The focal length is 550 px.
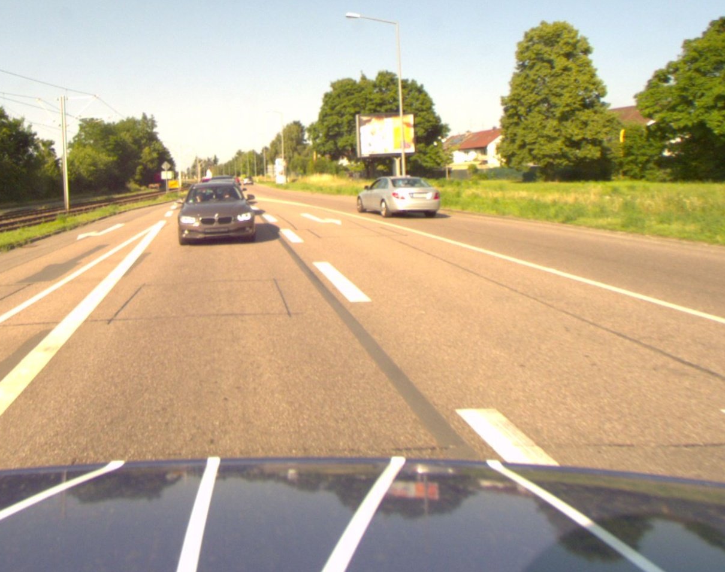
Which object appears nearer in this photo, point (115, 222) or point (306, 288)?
point (306, 288)

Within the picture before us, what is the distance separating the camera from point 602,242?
546 inches

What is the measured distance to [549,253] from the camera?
11.9 meters

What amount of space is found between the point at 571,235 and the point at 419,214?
161 inches

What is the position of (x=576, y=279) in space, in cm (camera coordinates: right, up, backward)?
(294, 18, -926)

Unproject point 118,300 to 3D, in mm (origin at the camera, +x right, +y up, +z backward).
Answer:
(-3448, -263, -7301)

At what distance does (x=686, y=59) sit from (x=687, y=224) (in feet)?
96.0

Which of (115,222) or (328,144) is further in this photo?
(328,144)

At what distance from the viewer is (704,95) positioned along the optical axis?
1626 inches

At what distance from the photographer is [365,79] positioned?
7737 centimetres

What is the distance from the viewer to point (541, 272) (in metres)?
9.90

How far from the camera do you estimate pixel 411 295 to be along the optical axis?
7.87 meters

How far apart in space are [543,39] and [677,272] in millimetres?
50349

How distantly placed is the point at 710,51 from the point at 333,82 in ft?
158

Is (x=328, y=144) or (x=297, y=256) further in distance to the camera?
(x=328, y=144)

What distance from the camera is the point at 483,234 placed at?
15.1 metres

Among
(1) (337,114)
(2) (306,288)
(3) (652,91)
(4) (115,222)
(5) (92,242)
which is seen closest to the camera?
(2) (306,288)

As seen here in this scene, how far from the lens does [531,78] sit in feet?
177

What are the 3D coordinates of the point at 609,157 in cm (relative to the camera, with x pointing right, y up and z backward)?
(2132, 1212, -5597)

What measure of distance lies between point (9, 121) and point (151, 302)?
157 ft

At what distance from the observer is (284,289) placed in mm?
8000

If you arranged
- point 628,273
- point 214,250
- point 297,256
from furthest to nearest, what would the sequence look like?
point 214,250, point 297,256, point 628,273

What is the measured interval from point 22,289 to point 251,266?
3988 mm
